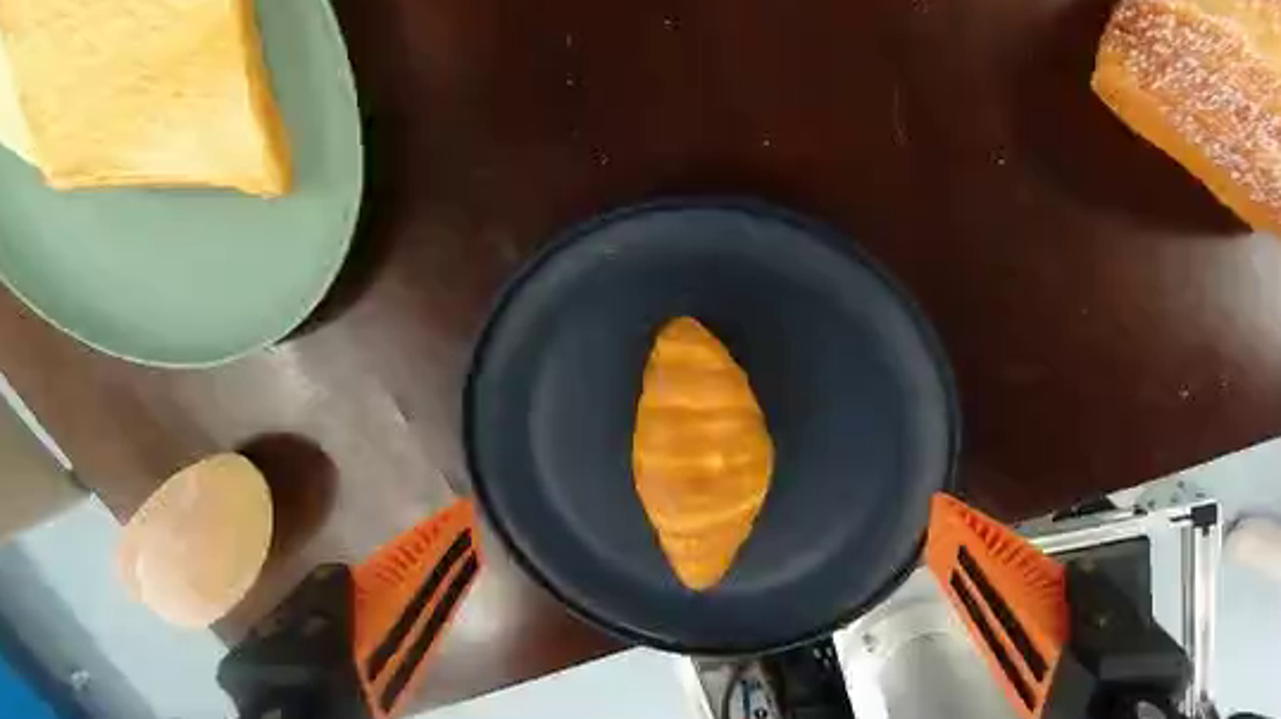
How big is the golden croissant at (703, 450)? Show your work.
Actual size ≈ 12.6 cm
Endpoints: (703, 327), (703, 589)
Apparent size = 589 − 327 = 262 px
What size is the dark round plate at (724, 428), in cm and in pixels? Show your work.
Actual size ≈ 25.2 cm
Endpoints: (465, 428), (955, 428)
Apparent size = 955 − 465 = 490 px
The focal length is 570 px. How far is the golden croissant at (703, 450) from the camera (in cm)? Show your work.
Distance from the camera = focal length × actual size / apparent size = 570 × 12.6 / 262 = 27.4 cm
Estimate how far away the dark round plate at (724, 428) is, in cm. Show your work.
Distance from the camera = focal length × actual size / apparent size = 570 × 25.2 / 490 = 29.3 cm
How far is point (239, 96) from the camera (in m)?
0.25
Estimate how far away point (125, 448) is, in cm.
35.3
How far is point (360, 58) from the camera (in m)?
0.27
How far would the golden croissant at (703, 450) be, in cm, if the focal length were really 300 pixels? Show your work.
Distance from the camera = focal length × actual size / apparent size = 300 × 12.6 / 262 = 14.4 cm
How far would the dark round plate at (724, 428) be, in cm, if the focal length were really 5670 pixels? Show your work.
Distance from the camera = focal length × actual size / apparent size = 5670 × 25.2 / 490 = 291.6 cm
